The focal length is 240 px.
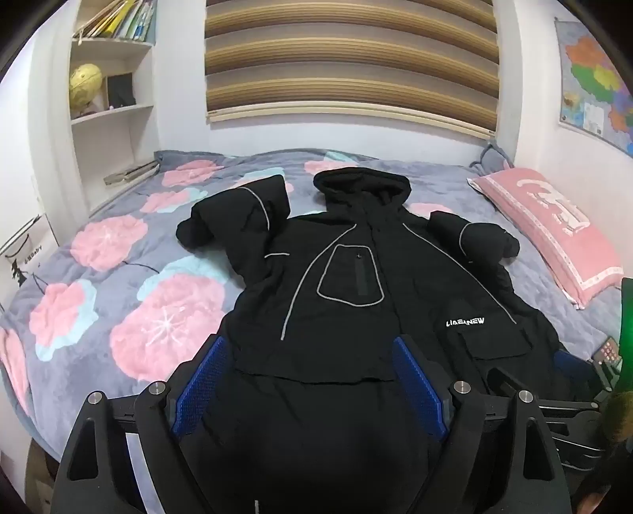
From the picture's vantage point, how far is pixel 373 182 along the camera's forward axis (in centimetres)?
63.5

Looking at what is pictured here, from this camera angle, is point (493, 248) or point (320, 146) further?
point (320, 146)

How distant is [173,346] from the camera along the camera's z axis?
273 millimetres

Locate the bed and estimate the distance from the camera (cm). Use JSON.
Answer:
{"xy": [119, 316], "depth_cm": 29.4}

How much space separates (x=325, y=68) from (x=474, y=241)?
840 millimetres

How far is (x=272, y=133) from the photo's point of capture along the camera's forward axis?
2.937 feet

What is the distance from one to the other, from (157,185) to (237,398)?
2.975 ft

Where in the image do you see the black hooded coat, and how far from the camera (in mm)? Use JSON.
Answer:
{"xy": [356, 285], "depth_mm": 385}

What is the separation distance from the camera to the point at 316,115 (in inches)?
33.34

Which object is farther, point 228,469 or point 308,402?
point 308,402

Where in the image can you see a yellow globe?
(85, 85)

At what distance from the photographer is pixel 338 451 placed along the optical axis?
7.35 inches

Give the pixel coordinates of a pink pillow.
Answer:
(554, 233)

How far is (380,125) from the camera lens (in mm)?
862

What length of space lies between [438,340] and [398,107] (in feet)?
3.02

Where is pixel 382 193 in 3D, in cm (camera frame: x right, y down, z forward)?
(20.2, -21.7, 64.6)

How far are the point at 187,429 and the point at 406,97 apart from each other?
3.663 feet

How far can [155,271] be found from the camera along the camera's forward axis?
39.8 cm

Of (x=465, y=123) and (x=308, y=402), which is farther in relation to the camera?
(x=465, y=123)

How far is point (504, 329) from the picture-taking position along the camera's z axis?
0.924ft

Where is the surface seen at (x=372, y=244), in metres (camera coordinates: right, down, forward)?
(0.124, -0.053, 0.483)

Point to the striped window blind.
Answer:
[348,59]
